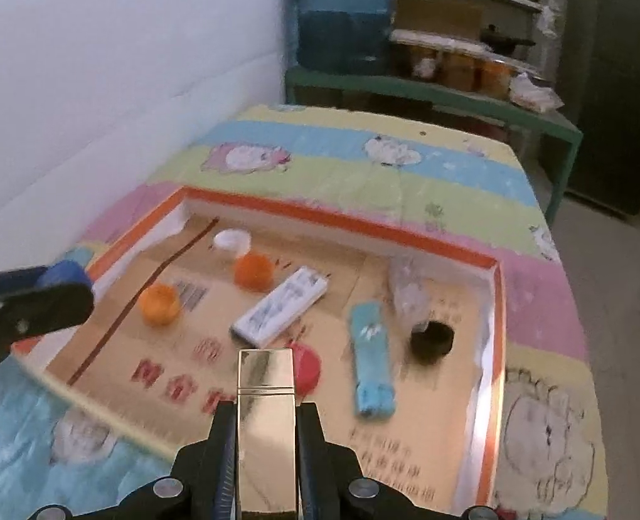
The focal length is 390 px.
how far is it the surface at 484,515 to the surface at 192,359
In inches, please. Answer in a sentence.
It comes to 8.4 inches.
Estimate the extra distance from the camera to the surface at 205,68 compared with the surface at 484,515. In inches, please. Tell me briefly.
Roughly 19.8 inches.
Give me the range from the camera to the surface at 415,137. In inches, please. Answer in a sentence.
It's 23.8 inches away.
Which lies at the greater depth: the surface at 118,21 or the surface at 192,359? Answer in a sentence.
It's the surface at 118,21.
Of the two, the surface at 406,248 and the surface at 346,476, which is closest to the camera? Tell me briefly.
Should be the surface at 346,476.
